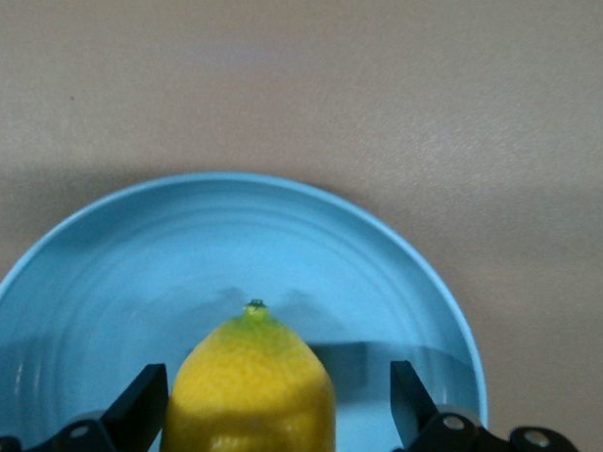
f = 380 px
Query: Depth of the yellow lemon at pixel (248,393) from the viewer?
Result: 0.109 m
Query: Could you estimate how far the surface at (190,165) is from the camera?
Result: 0.154 m
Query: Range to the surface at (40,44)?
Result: 0.148 m
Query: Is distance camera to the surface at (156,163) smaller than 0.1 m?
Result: no
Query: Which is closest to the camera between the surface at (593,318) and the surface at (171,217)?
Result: the surface at (171,217)
